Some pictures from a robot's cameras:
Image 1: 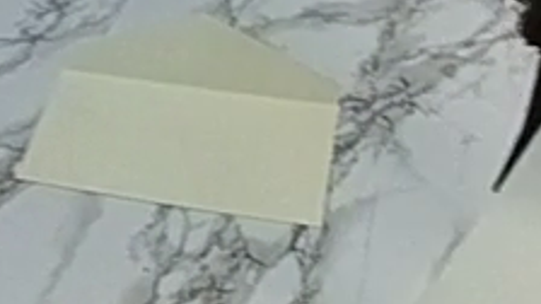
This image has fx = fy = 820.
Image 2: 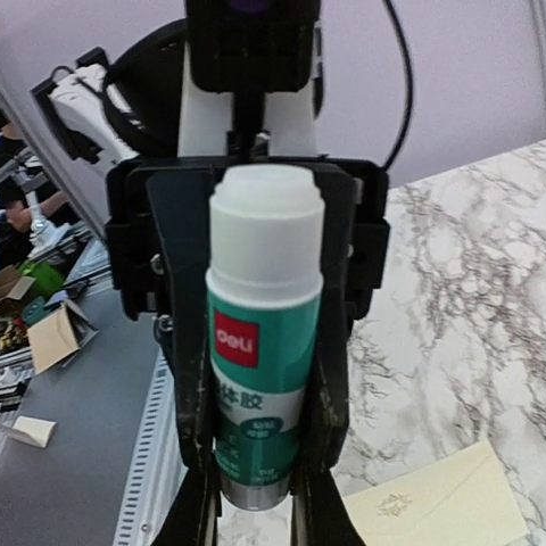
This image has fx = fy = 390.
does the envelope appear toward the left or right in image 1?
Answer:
left
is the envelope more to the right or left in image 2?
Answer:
right
